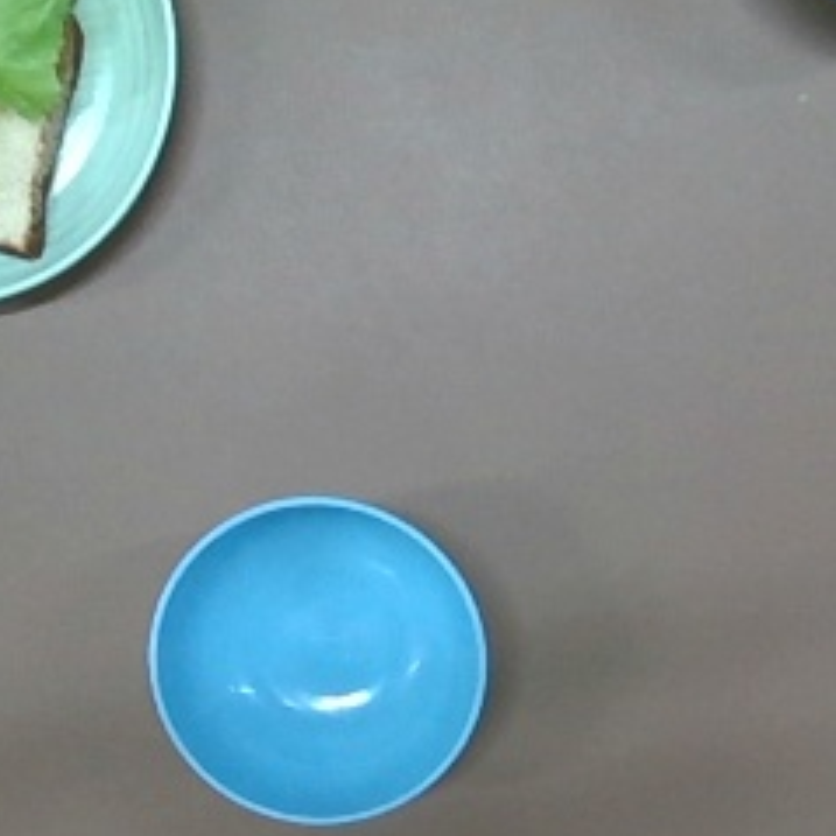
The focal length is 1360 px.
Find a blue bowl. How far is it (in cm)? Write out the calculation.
Pixel: (316, 662)
Opposite edges: (148, 661), (487, 661)
Apparent size = 487 - 148 = 339 px
Physical size ≈ 13.8 cm
Depth = focal length * physical size / apparent size = 1360 * 13.8 / 339 = 55.4 cm
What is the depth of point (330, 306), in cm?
57.5
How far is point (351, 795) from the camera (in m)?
0.570
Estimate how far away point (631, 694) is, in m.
0.607
